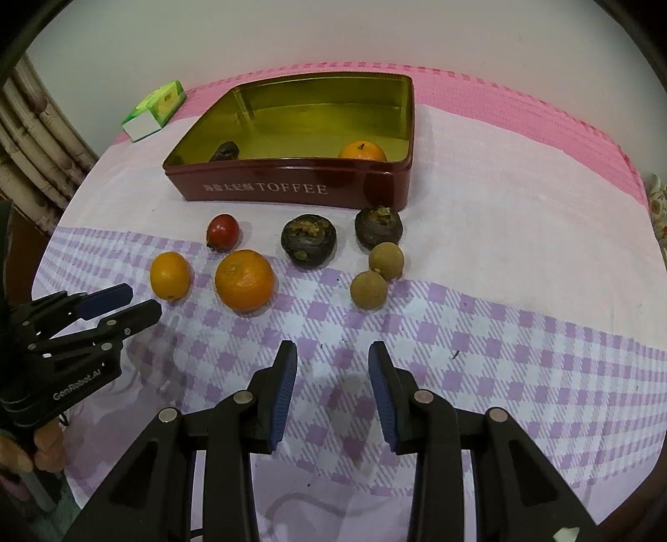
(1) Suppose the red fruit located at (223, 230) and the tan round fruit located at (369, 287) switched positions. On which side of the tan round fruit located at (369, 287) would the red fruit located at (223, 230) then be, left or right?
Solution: Right.
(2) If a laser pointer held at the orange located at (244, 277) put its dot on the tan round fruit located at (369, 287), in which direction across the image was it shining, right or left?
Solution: Right.
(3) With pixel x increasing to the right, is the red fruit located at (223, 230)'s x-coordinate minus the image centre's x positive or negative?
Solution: Negative.
